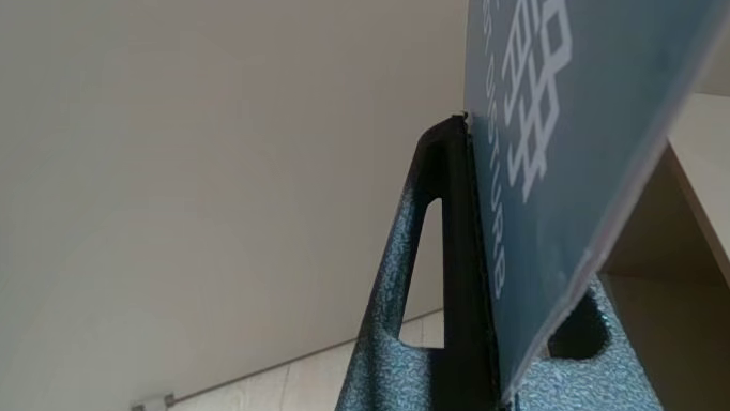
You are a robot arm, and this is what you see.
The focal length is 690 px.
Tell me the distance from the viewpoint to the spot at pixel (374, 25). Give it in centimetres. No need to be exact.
around 72 centimetres
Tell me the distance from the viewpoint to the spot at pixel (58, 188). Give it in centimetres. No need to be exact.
around 68 centimetres
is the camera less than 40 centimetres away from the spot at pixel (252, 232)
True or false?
false
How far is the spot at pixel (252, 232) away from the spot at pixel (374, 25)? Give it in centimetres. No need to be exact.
around 28 centimetres
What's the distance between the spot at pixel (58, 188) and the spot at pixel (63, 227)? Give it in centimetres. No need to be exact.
around 5 centimetres
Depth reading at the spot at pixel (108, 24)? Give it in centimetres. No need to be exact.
around 61 centimetres
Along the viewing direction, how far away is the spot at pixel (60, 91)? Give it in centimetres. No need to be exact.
around 63 centimetres
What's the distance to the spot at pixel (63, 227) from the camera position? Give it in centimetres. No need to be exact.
around 71 centimetres
